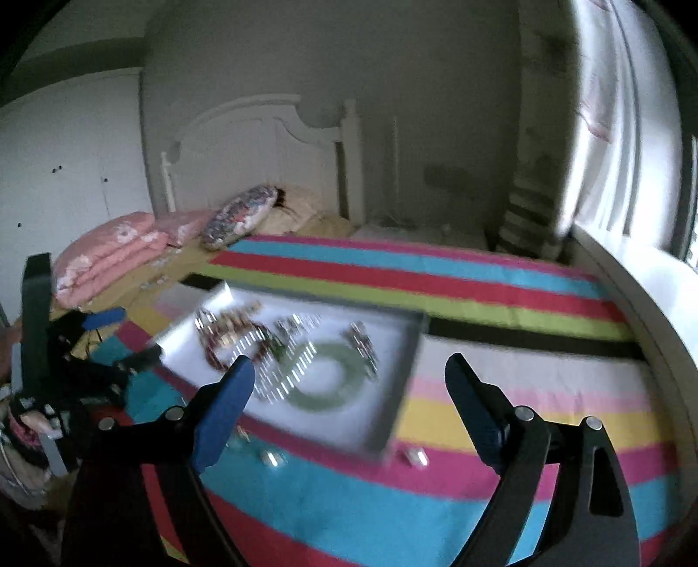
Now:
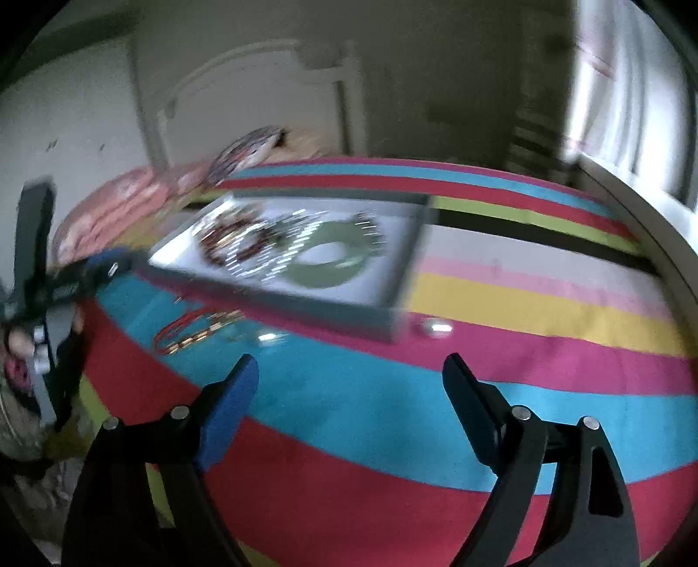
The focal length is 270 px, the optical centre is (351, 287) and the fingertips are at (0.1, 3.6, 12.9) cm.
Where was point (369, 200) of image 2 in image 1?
[364, 309]
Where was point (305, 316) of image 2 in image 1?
[306, 443]
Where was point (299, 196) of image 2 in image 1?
[297, 297]
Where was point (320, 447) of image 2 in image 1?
[320, 547]
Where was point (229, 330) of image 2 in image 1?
[235, 442]
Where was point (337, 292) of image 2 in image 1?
[335, 422]
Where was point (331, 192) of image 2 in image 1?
[328, 294]
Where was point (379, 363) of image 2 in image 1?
[369, 487]
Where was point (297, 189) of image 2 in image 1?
[295, 281]
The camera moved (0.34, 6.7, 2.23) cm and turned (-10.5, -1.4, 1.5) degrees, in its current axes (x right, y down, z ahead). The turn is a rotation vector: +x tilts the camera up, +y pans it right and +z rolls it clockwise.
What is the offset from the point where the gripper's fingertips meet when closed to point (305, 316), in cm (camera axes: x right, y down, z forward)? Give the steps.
Same point in image 1: (306, 443)
Lens distortion: too large to triangulate
Depth ≈ 17.6 cm
Right of the camera = (x - centre x) * depth / focal length = (305 - 351) * 17.6 / 270 = -3.0 cm
Down from the camera = (y - centre y) * depth / focal length = (316 - 287) * 17.6 / 270 = 1.9 cm
From the fingertips = (right, down, depth) - fingertips = (-3.0, 1.9, 17.6) - (0.1, 3.6, 12.9) = (-3.1, -1.7, 4.7) cm
Between the fingers? no
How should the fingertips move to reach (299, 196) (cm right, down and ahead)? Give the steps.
Same point in image 1: (297, 297)
Lens distortion: too large to triangulate
Depth ≈ 32.0 cm
Right of the camera ≈ -6.4 cm
Down from the camera ≈ -11.4 cm
From the fingertips = (right, down, depth) - fingertips = (-6.4, -11.4, 32.0) - (0.1, 3.6, 12.9) = (-6.5, -15.0, 19.1) cm
Between the fingers? no
